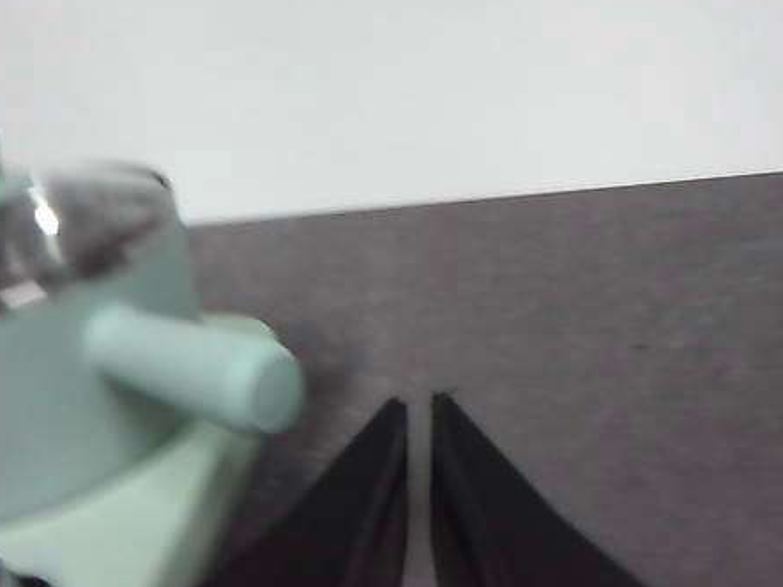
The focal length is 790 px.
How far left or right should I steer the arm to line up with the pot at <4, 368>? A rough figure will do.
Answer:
left: 15 cm
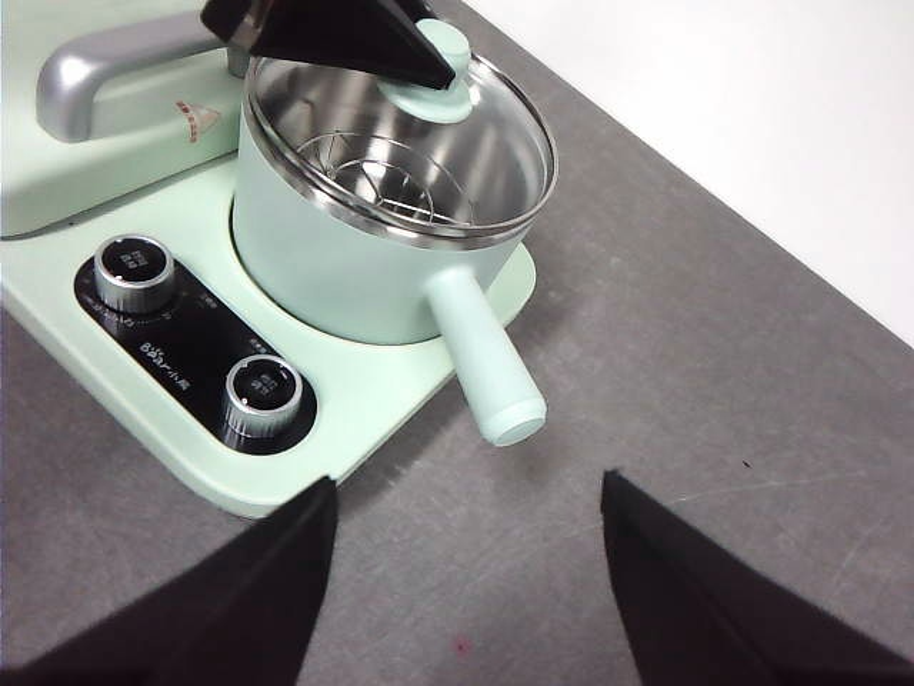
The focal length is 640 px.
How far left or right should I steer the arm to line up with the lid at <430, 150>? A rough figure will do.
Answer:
left: 2 cm
